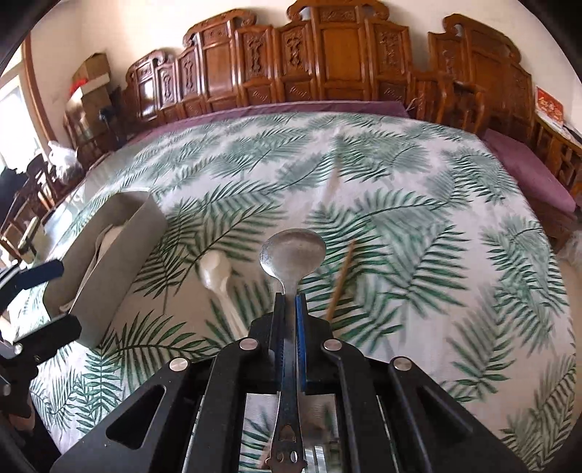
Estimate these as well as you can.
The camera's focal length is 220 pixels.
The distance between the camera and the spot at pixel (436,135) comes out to 0.36 metres.
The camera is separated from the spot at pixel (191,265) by 0.22 metres.
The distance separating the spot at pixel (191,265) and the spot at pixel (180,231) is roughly 0.06 metres.
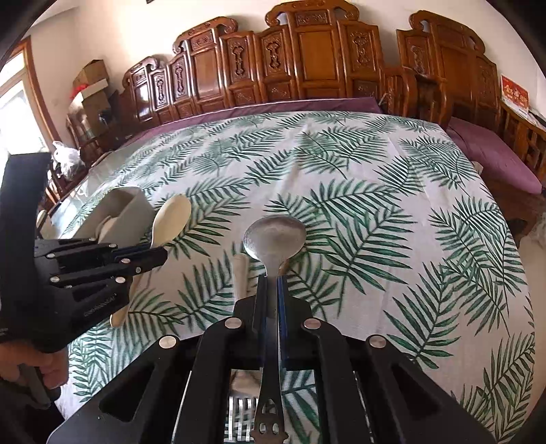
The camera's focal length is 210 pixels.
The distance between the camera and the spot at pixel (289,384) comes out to 0.13 metres.
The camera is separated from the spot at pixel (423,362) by 0.11 metres.
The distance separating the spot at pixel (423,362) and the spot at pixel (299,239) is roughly 0.15 metres.
